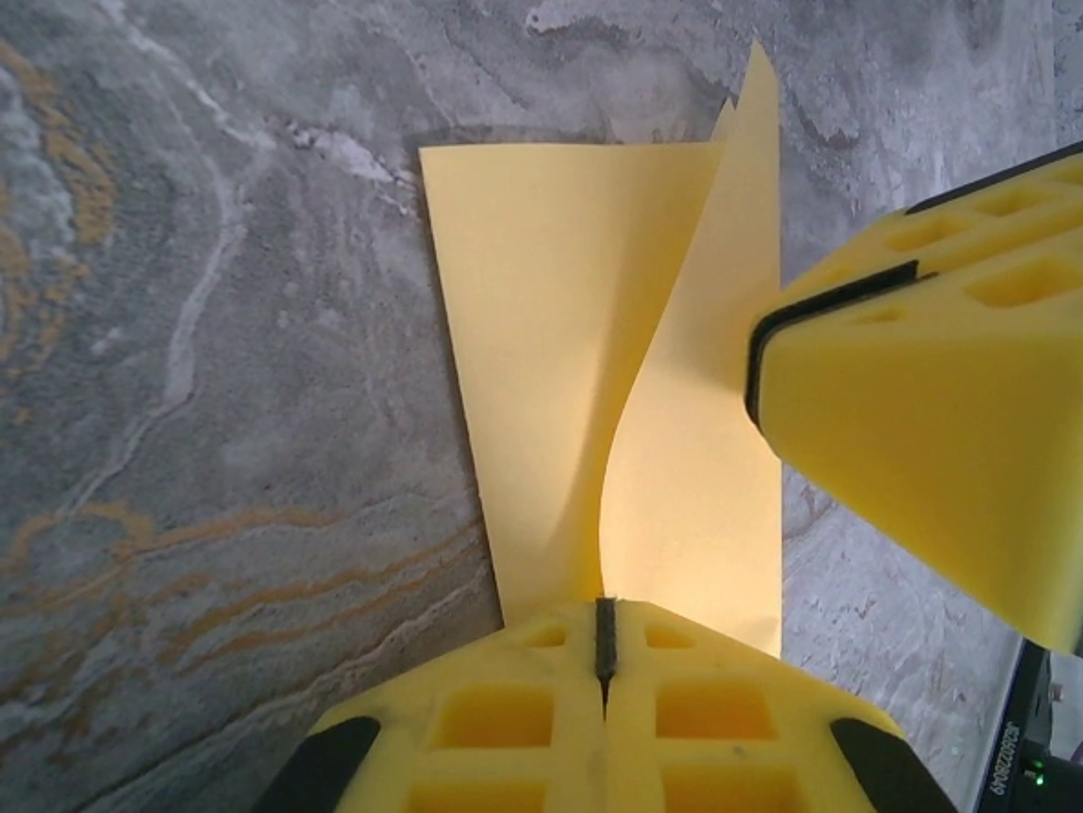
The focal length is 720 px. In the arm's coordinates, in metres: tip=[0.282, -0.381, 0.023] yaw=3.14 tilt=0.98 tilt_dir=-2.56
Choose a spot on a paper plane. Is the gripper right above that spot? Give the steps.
Paper plane: at (548, 338)
Going straight down, the gripper lands at: (552, 631)
Error right in the picture: about -0.004 m
Error up in the picture: about 0.040 m
Picture right, in the arm's axes = (cos(yaw), sin(yaw)) = (cos(3.14), sin(3.14)) = (-1.000, 0.002)
Picture up, in the arm's axes = (-sin(yaw), cos(yaw)) = (-0.002, -1.000)
Move = error right * picture right + error up * picture up = -0.004 * (-1.000, 0.002) + 0.040 * (-0.002, -1.000) = (0.004, -0.040) m
New position = tip + move = (0.282, -0.381) + (0.004, -0.040) = (0.286, -0.421) m
Length of the move = sqrt(0.004^2 + (-0.040)^2) = 0.040 m
Lined up (within 0.02 m)? 0.040 >= 0.02, so no
